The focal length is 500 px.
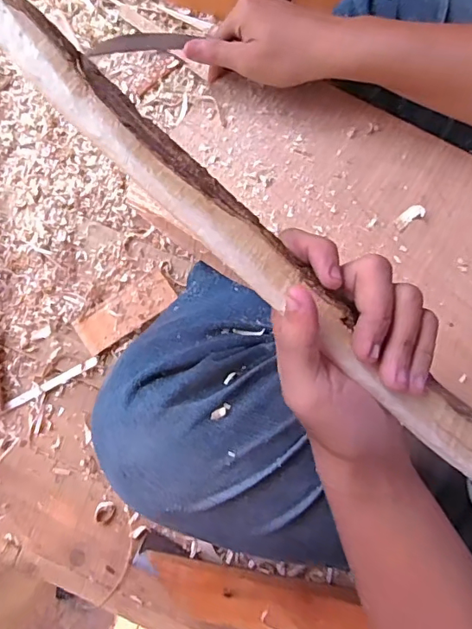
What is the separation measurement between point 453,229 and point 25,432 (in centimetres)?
46.1

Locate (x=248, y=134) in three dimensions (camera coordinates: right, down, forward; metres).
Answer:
(0.009, -0.156, 0.414)

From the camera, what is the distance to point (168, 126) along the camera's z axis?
24.28 inches

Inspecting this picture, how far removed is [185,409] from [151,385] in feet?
0.088

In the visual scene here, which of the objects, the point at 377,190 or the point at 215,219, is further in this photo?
the point at 377,190

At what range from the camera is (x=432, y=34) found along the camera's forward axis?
35.6 centimetres

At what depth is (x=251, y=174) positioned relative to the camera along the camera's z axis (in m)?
0.400

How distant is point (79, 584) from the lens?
52.6 centimetres

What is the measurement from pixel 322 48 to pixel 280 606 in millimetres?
500

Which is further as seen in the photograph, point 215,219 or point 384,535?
point 384,535

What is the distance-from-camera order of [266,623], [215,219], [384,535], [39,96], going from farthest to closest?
[39,96], [266,623], [384,535], [215,219]

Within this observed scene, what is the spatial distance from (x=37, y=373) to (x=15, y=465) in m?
0.096

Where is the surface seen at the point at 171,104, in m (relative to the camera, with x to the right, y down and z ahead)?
(-0.086, -0.276, 0.616)

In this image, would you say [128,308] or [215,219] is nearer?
[215,219]

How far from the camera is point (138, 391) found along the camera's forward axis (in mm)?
319

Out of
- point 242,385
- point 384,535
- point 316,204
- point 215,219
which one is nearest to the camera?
point 215,219

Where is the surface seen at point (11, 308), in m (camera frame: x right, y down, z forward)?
(-0.262, -0.008, 0.552)

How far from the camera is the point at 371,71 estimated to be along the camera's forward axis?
372 mm

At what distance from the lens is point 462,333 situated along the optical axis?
38.3cm

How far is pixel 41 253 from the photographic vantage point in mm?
561

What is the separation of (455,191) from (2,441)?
502 millimetres

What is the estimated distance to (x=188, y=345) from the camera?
343mm

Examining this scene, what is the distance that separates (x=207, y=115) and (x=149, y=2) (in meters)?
0.345
